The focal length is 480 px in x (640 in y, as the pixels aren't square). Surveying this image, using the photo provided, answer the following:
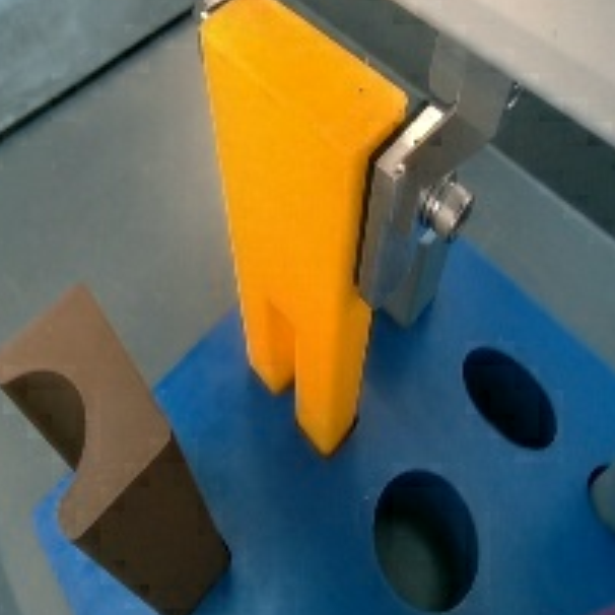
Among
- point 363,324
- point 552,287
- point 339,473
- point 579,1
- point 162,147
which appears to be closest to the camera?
point 579,1

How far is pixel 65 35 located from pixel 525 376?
406mm

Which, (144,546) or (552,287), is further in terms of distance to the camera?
(552,287)

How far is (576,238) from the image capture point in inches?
13.02

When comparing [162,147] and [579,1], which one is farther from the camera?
[162,147]

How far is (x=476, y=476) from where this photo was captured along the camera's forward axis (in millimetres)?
210

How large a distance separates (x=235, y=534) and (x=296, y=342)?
0.233 ft

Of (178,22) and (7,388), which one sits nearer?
(7,388)

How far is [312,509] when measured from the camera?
0.204 metres

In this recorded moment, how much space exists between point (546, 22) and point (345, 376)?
123 millimetres

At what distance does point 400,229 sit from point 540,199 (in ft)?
0.901

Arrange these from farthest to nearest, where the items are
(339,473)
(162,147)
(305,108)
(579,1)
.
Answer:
(162,147), (339,473), (305,108), (579,1)

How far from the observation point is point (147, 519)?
0.400ft

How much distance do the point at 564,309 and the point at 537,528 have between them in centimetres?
14.3

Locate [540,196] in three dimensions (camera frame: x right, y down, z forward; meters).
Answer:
(0.168, -0.060, 0.347)

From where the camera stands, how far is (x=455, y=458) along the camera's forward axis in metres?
0.213

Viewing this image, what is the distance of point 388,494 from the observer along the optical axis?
8.74 inches

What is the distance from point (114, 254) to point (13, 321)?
0.072 m

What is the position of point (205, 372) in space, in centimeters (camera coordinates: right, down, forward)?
(-5.0, 2.4, 23.1)

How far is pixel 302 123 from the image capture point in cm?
11.0

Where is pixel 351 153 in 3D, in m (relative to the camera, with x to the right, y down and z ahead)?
(0.010, -0.026, 0.105)

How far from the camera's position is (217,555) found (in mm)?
178

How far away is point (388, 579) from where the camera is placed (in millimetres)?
235
